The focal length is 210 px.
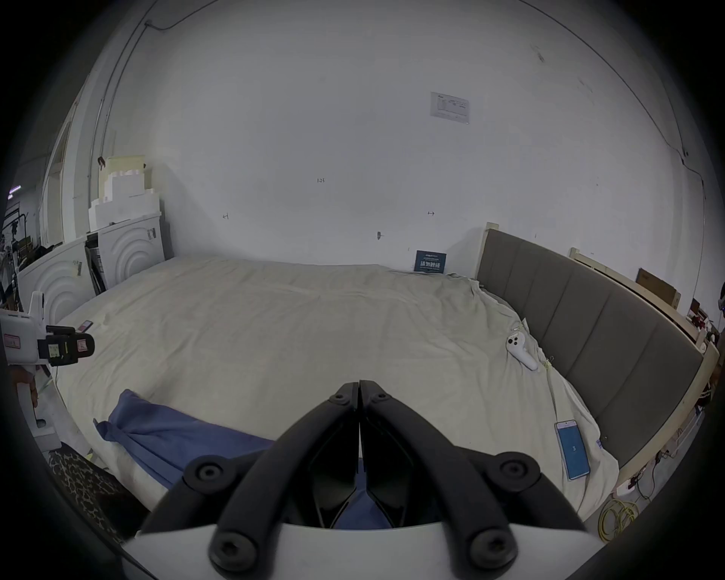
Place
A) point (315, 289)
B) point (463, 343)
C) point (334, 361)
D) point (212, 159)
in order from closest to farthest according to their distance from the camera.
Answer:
point (334, 361) < point (463, 343) < point (315, 289) < point (212, 159)

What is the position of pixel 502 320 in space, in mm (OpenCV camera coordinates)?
(497, 108, 660)

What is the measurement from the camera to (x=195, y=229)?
1.180 metres

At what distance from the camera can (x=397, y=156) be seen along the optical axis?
0.973 meters

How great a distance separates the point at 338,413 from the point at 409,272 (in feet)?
3.739

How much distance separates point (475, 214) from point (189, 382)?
140.4 cm

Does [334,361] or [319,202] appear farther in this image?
[319,202]

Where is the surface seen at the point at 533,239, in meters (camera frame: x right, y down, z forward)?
(1.098, -0.328, 1.070)

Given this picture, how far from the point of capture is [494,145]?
884 mm

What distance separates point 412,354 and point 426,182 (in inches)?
35.96

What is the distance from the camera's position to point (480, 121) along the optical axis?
2.733 feet

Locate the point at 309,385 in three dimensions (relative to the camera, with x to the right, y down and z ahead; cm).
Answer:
(-11.3, 20.0, 41.5)

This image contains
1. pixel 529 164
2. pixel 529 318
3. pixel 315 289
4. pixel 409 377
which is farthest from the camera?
pixel 529 164

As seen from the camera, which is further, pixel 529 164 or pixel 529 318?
pixel 529 164

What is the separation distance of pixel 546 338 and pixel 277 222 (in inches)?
53.59

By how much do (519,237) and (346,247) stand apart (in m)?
1.076

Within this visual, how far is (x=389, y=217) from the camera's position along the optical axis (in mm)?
1109

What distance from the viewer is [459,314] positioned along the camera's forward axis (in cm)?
70.3

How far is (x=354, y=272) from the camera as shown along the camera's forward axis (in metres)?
1.073

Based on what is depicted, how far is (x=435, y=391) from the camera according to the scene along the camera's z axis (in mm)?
413

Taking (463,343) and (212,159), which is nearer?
(463,343)

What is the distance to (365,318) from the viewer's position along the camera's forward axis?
66.6 cm

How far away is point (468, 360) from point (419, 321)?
0.208 meters
